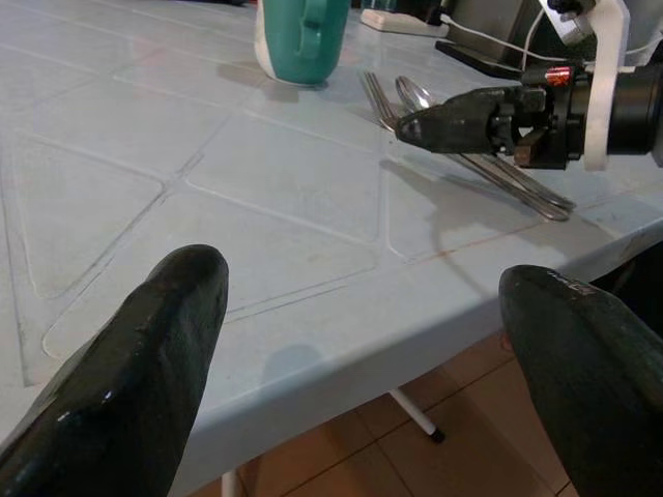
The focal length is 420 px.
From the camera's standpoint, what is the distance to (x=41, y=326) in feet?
0.46

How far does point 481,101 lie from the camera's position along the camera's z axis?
243 mm

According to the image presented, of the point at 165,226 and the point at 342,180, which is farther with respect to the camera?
the point at 342,180

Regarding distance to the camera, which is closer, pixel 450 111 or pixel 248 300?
pixel 248 300

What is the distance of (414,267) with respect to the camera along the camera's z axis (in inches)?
8.08

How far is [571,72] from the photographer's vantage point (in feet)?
0.72

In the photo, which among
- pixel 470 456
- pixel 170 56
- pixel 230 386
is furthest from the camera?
pixel 470 456

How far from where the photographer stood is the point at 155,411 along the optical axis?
6.4 cm

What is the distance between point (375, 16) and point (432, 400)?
82.0 cm

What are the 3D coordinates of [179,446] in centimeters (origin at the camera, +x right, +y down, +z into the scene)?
(-2.8, 3.5, 7.5)

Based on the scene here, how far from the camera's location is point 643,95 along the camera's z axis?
0.663 feet

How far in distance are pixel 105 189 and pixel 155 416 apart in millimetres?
174

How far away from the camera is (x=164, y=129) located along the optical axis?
0.871ft

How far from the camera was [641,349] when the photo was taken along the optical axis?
6.4 centimetres

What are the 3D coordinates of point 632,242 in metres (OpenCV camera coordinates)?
(0.208, -0.005, 0.292)

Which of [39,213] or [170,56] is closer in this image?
[39,213]

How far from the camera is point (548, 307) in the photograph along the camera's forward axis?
0.08 metres

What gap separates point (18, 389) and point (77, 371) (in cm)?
8.6

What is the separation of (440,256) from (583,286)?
13.5 centimetres

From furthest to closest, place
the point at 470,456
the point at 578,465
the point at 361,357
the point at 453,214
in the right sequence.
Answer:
1. the point at 470,456
2. the point at 453,214
3. the point at 361,357
4. the point at 578,465

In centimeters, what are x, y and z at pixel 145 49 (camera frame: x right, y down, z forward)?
(-17.6, -18.7, 38.9)

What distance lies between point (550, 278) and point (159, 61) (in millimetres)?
383

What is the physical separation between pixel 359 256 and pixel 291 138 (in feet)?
0.42
